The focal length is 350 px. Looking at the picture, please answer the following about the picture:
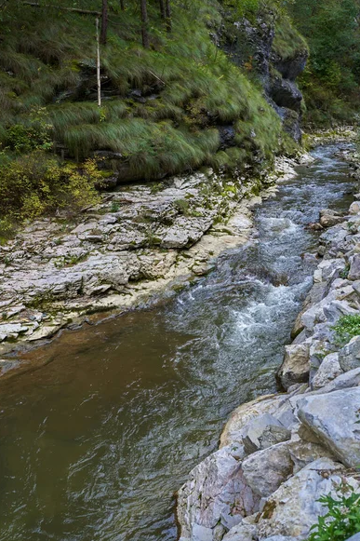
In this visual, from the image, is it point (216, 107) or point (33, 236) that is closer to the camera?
point (33, 236)

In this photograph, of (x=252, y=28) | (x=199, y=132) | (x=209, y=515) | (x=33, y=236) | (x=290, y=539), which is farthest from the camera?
(x=252, y=28)

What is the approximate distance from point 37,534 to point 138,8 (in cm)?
2080

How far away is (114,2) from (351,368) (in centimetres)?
2011

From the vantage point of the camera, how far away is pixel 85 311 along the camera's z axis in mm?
7933

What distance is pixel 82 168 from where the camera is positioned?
10.5 m

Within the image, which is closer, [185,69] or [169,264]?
[169,264]

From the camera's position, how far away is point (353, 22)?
124 ft

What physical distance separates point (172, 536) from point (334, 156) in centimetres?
2619

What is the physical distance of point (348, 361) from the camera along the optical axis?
3604 millimetres

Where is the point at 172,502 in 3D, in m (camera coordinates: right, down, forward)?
(-0.09, 2.80, 4.22)

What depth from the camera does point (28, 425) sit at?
533cm

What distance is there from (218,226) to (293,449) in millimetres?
9517

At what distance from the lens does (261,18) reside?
23516 mm

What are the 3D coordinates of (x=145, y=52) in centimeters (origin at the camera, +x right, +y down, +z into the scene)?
(-140, -886, 1428)

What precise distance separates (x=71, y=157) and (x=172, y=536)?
989 centimetres

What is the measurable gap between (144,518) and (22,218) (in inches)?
305

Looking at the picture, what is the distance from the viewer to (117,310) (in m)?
8.18

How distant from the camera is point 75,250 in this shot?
8.98 meters

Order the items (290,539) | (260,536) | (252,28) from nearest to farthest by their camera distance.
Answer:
(290,539) → (260,536) → (252,28)

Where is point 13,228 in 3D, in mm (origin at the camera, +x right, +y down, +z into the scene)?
(-4304, -1081, 9051)

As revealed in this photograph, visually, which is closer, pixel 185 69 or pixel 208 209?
pixel 208 209

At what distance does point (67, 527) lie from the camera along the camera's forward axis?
4014mm
